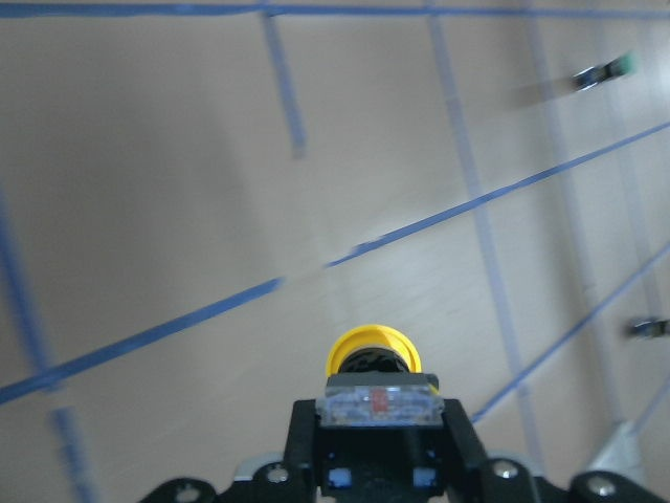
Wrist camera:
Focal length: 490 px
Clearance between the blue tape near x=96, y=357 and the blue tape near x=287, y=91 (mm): 118 mm
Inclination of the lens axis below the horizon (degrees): 52°
